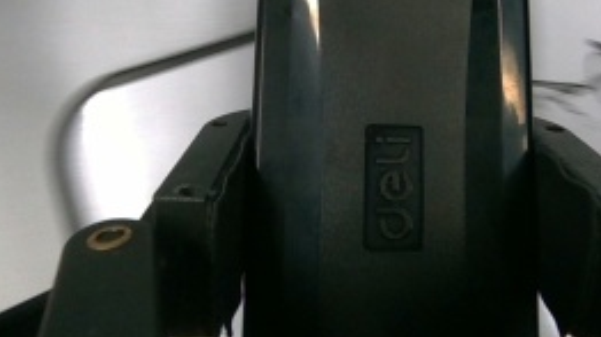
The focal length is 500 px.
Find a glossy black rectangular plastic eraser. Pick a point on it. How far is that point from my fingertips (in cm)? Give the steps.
Where the fingertips would meet: pixel (368, 138), depth ≈ 11.2 cm
Glossy black rectangular plastic eraser: pixel (393, 218), depth ≈ 7.6 cm
Ahead = object depth - fingertip depth = 7.6 - 11.2 = -3.6 cm
Right of the fingertips ≈ 0.1 cm
Down from the fingertips ≈ 1.0 cm
Straight-line distance = √(ahead² + right² + down²) = √((-3.6)² + 0.1² + 1.0²) = 3.7 cm
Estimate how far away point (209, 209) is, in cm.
6.1
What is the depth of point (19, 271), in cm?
11.0
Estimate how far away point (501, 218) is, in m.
0.08
